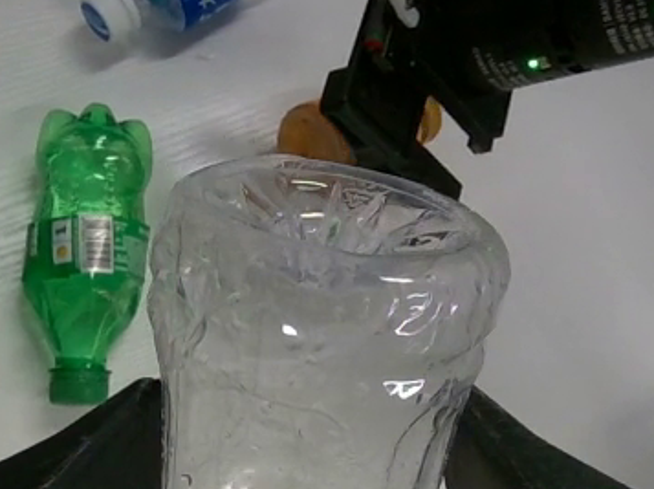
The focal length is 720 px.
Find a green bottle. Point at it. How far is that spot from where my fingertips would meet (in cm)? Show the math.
Where the fingertips would meet: pixel (304, 394), depth ≈ 14.9 cm
Green bottle: pixel (90, 233), depth ≈ 36.2 cm
Ahead = object depth - fingertip depth = 36.2 - 14.9 = 21.3 cm
Right of the fingertips ≈ -11.7 cm
Down from the fingertips ≈ -5.8 cm
Distance = √(ahead² + right² + down²) = √(21.3² + (-11.7)² + (-5.8)²) = 25.0 cm
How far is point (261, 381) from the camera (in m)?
0.14
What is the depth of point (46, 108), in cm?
42.1
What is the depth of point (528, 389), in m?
0.54
